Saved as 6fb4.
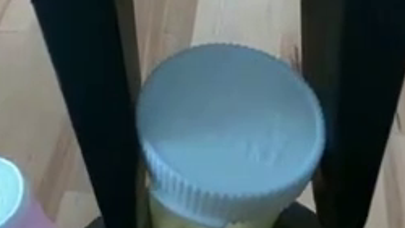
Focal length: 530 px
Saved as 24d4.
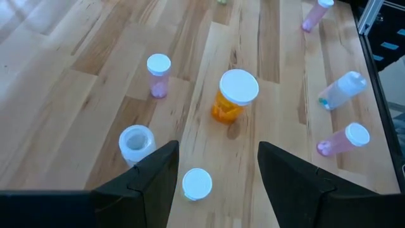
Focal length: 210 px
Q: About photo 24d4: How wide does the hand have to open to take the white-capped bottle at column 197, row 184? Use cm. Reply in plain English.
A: The span of the white-capped bottle at column 197, row 184 from edge to edge is 2.6 centimetres.
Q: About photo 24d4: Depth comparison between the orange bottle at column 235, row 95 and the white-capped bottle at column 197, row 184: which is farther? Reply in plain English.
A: Between the orange bottle at column 235, row 95 and the white-capped bottle at column 197, row 184, the more distant from the lens is the orange bottle.
